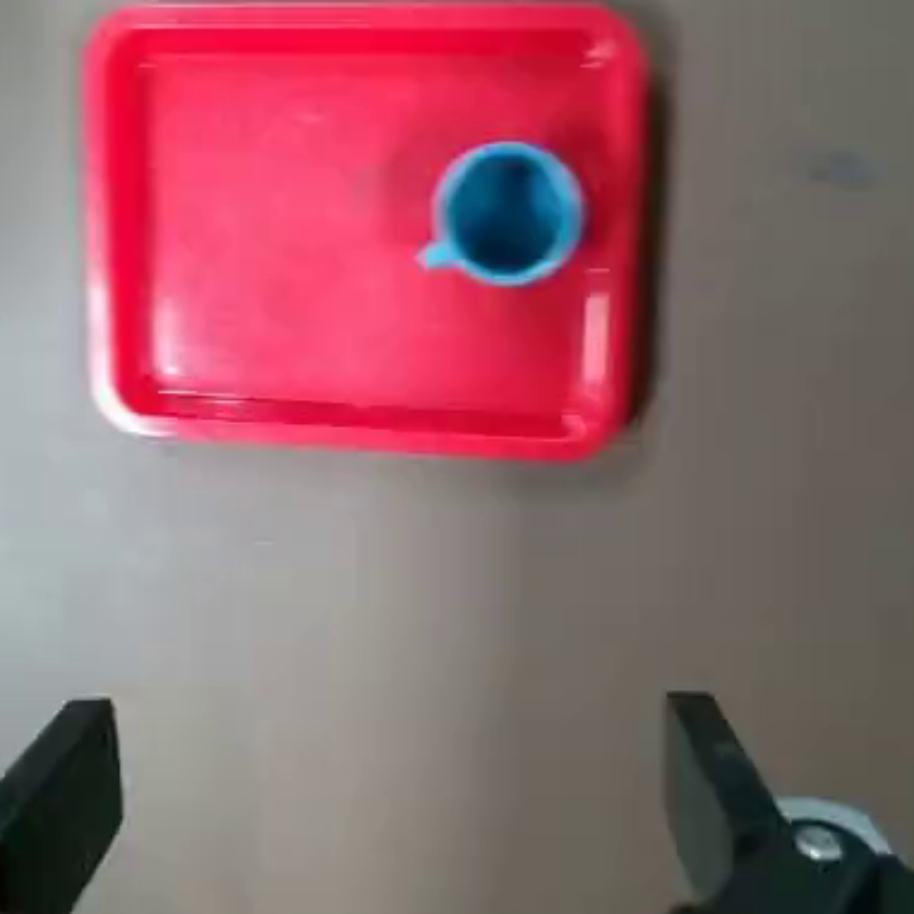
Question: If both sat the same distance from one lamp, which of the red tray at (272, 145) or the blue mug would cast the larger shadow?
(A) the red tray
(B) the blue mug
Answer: A

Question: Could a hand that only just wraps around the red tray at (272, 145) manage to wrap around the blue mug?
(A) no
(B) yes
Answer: B

